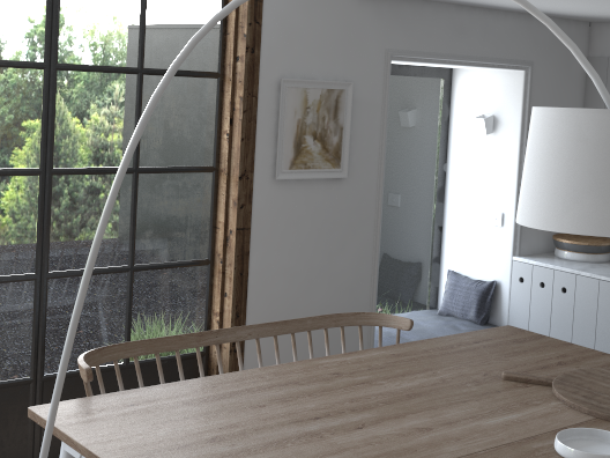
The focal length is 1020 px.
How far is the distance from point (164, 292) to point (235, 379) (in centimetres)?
145

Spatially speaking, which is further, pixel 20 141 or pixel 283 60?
pixel 283 60

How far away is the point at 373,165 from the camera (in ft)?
16.9

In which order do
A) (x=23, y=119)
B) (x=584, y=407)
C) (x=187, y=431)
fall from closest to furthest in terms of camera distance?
1. (x=187, y=431)
2. (x=584, y=407)
3. (x=23, y=119)

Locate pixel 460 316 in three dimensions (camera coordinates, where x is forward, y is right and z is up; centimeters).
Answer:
(608, 92, -51)

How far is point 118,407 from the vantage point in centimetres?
300

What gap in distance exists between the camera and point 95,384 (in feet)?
14.9

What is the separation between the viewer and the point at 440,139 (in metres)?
6.24

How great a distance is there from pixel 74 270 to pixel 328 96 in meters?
1.43

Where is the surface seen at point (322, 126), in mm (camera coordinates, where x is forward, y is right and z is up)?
(4885, 86, 491)

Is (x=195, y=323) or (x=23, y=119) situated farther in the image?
(x=195, y=323)

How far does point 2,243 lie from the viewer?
419cm

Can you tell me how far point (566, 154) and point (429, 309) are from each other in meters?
4.12

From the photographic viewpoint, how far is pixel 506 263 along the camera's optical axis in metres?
5.96

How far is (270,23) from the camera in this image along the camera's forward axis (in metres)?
4.63

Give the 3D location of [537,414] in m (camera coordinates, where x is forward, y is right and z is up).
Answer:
(3.09, 0.70, -0.55)

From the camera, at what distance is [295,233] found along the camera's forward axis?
16.1 ft

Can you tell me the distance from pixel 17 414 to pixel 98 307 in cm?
53

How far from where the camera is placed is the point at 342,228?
16.7 ft

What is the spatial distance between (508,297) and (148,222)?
7.80 feet

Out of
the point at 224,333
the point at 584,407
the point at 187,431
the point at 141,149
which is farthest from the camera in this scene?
the point at 141,149

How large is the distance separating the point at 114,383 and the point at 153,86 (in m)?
1.31

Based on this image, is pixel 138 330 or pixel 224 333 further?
pixel 138 330
